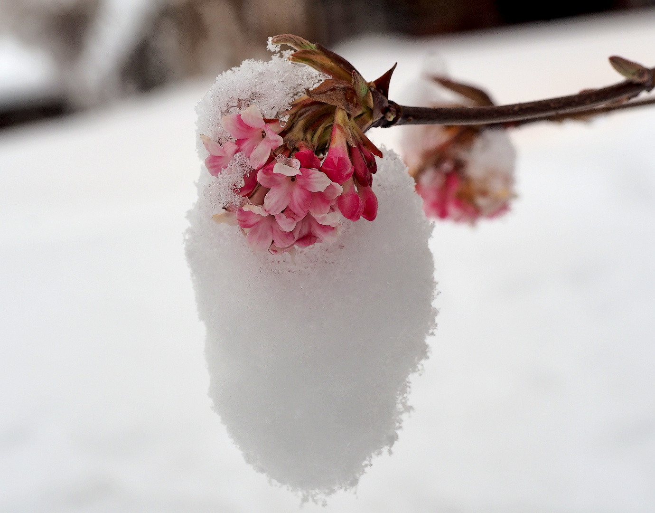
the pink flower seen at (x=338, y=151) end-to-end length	0.016 m
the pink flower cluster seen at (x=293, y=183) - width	0.040 m
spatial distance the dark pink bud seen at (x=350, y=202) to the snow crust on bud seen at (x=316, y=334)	0.035 m
